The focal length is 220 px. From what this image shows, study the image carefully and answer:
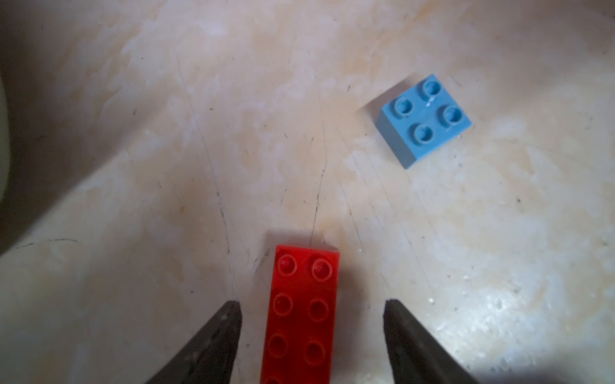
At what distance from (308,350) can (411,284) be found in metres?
0.06

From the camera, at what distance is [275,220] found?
12.8 centimetres

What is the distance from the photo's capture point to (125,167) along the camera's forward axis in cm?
14.7

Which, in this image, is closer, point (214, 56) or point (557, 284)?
point (557, 284)

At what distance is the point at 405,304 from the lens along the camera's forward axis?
0.11 metres

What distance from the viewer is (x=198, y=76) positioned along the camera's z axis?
5.97 inches

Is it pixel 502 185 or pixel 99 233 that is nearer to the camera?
pixel 502 185

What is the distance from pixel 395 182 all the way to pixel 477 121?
0.06 metres

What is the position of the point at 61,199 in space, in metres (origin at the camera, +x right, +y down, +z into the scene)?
(-0.173, 0.007, 0.149)

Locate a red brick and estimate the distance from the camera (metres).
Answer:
(302, 313), 0.102 metres

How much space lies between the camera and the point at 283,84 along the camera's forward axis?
14.2cm

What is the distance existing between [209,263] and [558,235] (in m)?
0.19

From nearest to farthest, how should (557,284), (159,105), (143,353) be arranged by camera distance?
(557,284) < (143,353) < (159,105)

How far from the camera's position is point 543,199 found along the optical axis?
0.11 meters

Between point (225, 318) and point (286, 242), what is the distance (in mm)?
50

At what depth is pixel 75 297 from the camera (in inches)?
5.38

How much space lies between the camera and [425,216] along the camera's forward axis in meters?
0.12

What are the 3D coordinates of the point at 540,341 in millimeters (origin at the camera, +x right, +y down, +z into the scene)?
(110, 68, 102)
